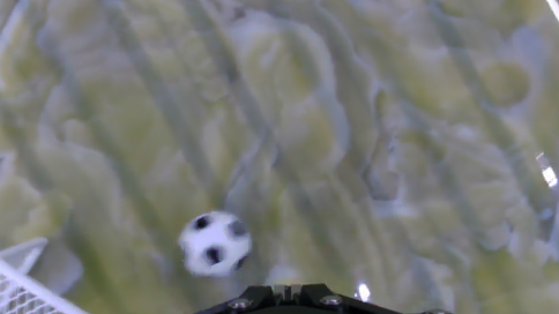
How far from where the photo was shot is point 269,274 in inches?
11.58

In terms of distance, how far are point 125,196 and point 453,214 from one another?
0.605ft

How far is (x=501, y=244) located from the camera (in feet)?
0.970

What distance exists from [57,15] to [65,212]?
0.107m

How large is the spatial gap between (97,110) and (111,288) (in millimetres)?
99

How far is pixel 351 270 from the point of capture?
295 millimetres

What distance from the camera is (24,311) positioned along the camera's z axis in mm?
232

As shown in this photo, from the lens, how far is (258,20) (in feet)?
0.946

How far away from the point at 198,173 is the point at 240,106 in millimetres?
44

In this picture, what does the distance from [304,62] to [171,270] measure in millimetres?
138

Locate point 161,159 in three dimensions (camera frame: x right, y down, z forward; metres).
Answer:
(-0.066, 0.002, 0.290)

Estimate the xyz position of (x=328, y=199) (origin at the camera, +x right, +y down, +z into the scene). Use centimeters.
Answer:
(2.8, 2.4, 29.3)

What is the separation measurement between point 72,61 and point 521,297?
0.284 metres

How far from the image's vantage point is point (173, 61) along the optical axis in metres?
0.288

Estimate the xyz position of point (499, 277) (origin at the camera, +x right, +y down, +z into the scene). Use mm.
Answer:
(126, 69, 296)

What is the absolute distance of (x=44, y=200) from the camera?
290mm

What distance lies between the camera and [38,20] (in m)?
0.286

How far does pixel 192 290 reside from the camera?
293 mm
